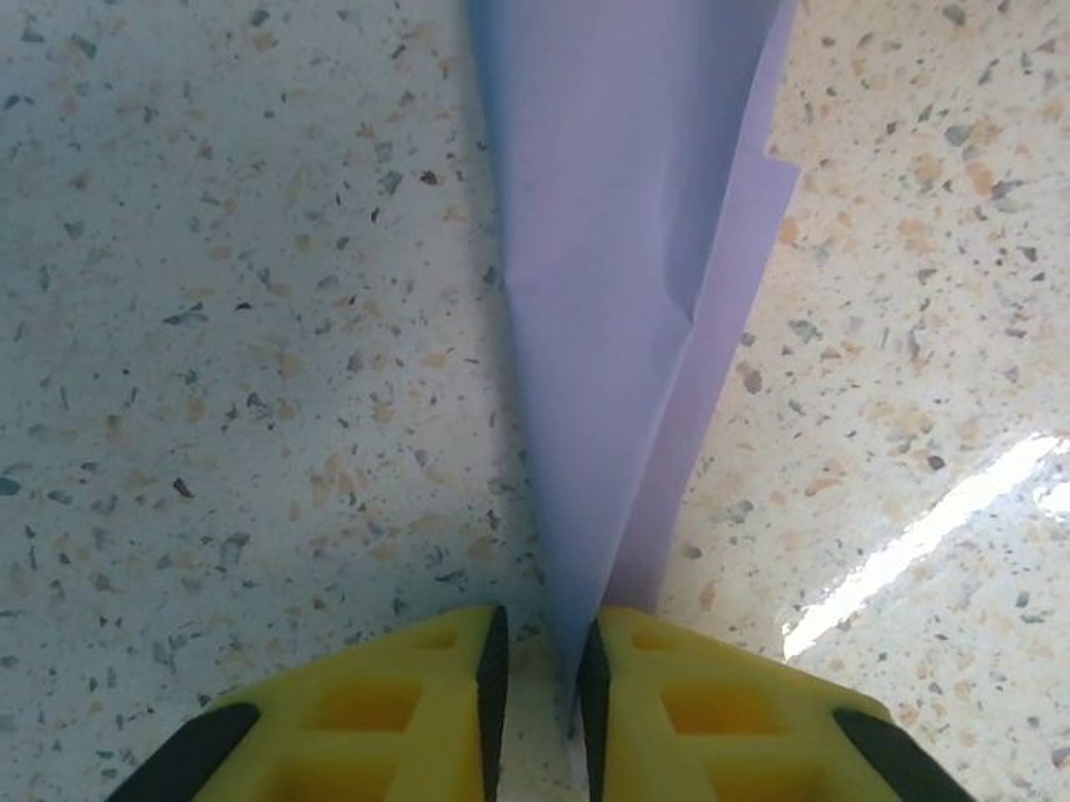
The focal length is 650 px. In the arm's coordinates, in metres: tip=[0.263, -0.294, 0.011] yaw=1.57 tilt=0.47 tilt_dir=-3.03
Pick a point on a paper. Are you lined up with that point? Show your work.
Paper: pixel (644, 201)
Going straight down, the gripper lands at: (544, 635)
Offset right in the image ≈ 0.015 m
Offset up in the image ≈ 0.062 m
Image right, in the arm's axes = (cos(yaw), sin(yaw)) = (cos(1.57), sin(1.57)) = (0.001, 1.000)
Image up, in the arm's axes = (-sin(yaw), cos(yaw)) = (-1.000, 0.001)
Move = offset right * image right + offset up * image up = 0.015 * (0.001, 1.000) + 0.062 * (-1.000, 0.001) = (-0.062, 0.015) m
Target = tip + move = (0.263, -0.294) + (-0.062, 0.015) = (0.201, -0.279) m
Distance to move = sqrt((-0.062)^2 + 0.015^2) = 0.064 m
Lined up (within 0.02 m)? 0.064 >= 0.02, so no
